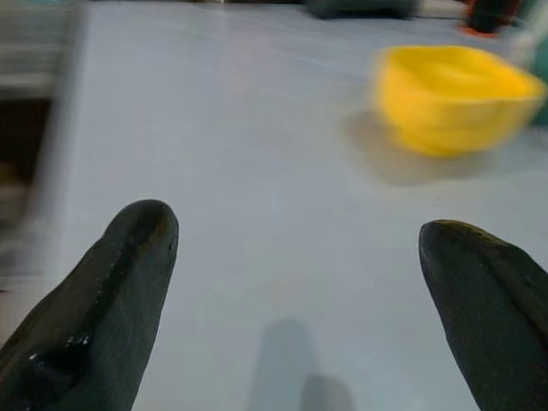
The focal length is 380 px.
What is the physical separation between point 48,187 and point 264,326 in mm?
170

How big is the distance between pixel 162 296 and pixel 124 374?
23 mm

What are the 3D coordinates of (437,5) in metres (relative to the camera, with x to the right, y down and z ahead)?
(0.372, -0.456, 0.845)

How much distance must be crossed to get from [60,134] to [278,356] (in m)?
0.251

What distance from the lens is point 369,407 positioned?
0.473ft

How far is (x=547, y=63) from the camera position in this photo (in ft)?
1.093

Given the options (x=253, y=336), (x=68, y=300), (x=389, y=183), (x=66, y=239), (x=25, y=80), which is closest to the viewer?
(x=68, y=300)

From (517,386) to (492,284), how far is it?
18mm

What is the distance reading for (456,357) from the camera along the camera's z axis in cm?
8.5

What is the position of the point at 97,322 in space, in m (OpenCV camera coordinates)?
(-0.028, 0.019, 0.059)

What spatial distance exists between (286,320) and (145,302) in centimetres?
10.6

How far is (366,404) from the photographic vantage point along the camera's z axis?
5.72 inches

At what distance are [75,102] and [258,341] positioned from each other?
29.5 centimetres

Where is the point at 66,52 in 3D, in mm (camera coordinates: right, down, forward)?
(-250, -185, 448)

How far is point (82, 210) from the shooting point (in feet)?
0.731

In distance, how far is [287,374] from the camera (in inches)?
5.94

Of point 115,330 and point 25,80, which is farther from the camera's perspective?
point 25,80

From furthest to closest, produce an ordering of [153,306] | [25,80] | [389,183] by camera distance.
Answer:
[25,80] > [389,183] > [153,306]

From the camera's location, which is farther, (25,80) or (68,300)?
(25,80)

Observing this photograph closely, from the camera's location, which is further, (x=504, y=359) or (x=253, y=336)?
(x=253, y=336)

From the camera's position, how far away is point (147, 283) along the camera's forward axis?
7.8 cm

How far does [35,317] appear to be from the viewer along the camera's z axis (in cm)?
6.0

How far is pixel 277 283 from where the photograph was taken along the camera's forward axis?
0.189 metres
